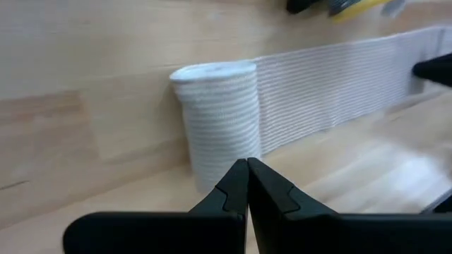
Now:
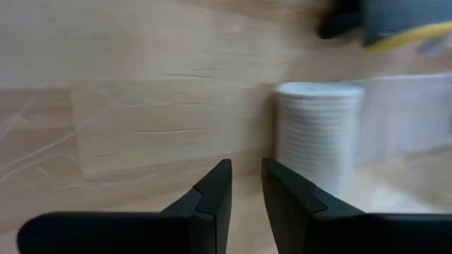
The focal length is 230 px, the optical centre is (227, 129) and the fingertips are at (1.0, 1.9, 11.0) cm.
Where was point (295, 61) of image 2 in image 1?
[270, 38]
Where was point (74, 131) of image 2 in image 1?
[88, 125]
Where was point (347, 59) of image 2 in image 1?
[318, 29]
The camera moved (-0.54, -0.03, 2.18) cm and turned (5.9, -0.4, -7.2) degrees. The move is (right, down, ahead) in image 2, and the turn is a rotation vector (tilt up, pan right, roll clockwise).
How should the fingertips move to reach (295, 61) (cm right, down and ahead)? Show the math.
Same point in image 1: (270, 38)
Lens distortion: small
Without the rotation = (270, 38) rotated by (-5.9, 0.4, 7.2) degrees = (279, 70)
Parallax in x = 279 - 295 = -16 px
Pixels from centre = 279 - 227 = 52 px
Depth = (focal length · move right - pixels from centre · move ahead) / parallax = (230 · (-0.54) - 52 · 2.18) / (-16) = (-124.2 - 113.36) / (-16) = -237.56 / (-16) = 14.8 cm
Right of the camera = (x - centre x) · depth / focal length = (295 - 227) · 14.8 / 230 = 4.4 cm
Down from the camera = (y - centre y) · depth / focal length = (61 - 129) · 14.8 / 230 = -4.4 cm
From the fingertips = (right, down, depth) - fingertips = (4.4, -4.4, 14.8) - (1.0, 1.9, 11.0) = (3.4, -6.3, 3.8) cm
Would closing now pinch that exact spot? no
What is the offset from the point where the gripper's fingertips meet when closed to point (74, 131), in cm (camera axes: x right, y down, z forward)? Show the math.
Same point in image 1: (88, 125)
Lens distortion: small
Without the rotation = (88, 125) rotated by (-5.9, 0.4, 7.2) degrees = (90, 131)
Parallax in x = 90 - 74 = 16 px
Pixels from centre = 90 - 227 = -137 px
Depth = (focal length · move right - pixels from centre · move ahead) / parallax = (230 · (-0.54) - (-137) · 2.18) / 16 = (-124.2 - (-298.66)) / 16 = 174.46 / 16 = 10.9 cm
Right of the camera = (x - centre x) · depth / focal length = (74 - 227) · 10.9 / 230 = -7.3 cm
Down from the camera = (y - centre y) · depth / focal length = (131 - 129) · 10.9 / 230 = 0.1 cm
From the fingertips = (right, down, depth) - fingertips = (-7.3, 0.1, 10.9) - (1.0, 1.9, 11.0) = (-8.3, -1.8, -0.1) cm
Would closing now pinch that exact spot? no
